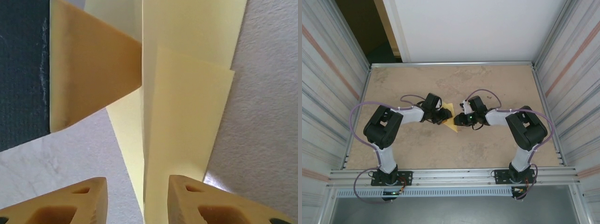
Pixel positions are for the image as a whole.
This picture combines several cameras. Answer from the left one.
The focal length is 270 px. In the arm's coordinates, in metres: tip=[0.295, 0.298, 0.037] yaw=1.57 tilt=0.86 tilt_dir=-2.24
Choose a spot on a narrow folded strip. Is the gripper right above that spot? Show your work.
Narrow folded strip: pixel (192, 34)
Where the gripper would land: (180, 172)
Gap right in the picture ≈ 0.008 m
Gap up in the picture ≈ 0.057 m
Picture right, in the arm's axes = (cos(yaw), sin(yaw)) = (cos(1.57), sin(1.57)) = (0.001, 1.000)
Picture up, in the arm's axes = (-sin(yaw), cos(yaw)) = (-1.000, 0.001)
Move = gap right × picture right + gap up × picture up = 0.008 × (0.001, 1.000) + 0.057 × (-1.000, 0.001) = (-0.057, 0.008) m
New position = tip + move = (0.295, 0.298) + (-0.057, 0.008) = (0.238, 0.306) m
Length of the move = √((-0.057)² + 0.008²) = 0.058 m
Lined up (within 0.02 m)? 0.058 ≥ 0.02, so no
